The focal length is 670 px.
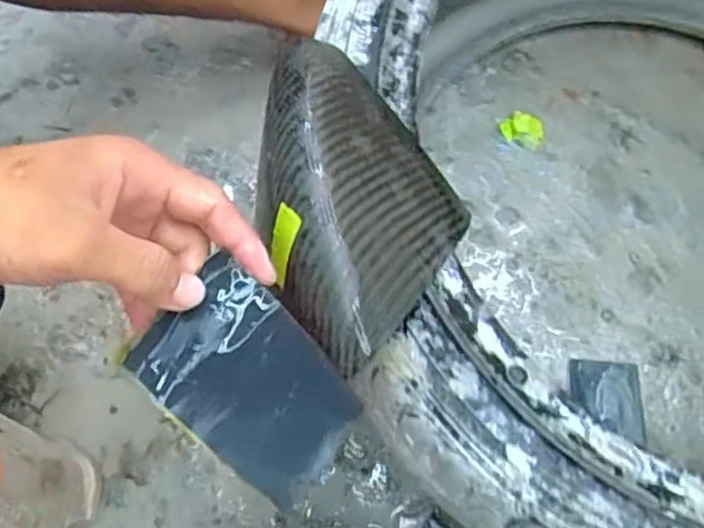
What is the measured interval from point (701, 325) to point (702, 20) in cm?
30.5

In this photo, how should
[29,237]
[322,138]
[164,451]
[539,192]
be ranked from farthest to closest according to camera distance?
[539,192]
[164,451]
[322,138]
[29,237]

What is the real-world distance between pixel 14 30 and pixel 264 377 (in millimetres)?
546

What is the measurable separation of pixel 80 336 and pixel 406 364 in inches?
13.86

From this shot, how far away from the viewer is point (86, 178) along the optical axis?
275 mm

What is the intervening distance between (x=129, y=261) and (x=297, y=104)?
0.133 meters

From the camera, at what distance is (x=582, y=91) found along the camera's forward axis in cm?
66.4

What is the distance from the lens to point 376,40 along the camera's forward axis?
40.5cm

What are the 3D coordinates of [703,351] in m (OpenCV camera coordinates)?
(0.307, 0.077, 0.585)

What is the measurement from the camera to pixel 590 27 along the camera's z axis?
67.3 centimetres

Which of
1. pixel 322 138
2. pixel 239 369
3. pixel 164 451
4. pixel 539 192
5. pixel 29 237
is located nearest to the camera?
pixel 29 237

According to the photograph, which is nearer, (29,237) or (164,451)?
(29,237)

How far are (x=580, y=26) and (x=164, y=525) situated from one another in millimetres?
603

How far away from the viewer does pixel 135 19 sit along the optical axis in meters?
0.683

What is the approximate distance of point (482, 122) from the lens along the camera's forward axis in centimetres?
65.8

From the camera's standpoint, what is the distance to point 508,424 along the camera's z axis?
0.343 meters

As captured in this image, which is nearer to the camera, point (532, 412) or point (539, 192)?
point (532, 412)

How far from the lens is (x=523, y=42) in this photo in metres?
0.667

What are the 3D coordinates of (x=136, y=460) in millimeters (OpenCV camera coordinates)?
(-180, 164, 561)

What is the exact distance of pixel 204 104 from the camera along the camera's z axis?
647 millimetres

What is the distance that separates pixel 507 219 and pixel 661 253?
142 millimetres

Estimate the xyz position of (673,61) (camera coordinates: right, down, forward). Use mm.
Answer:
(320, -202, 669)

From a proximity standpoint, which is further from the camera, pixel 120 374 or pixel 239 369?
pixel 120 374
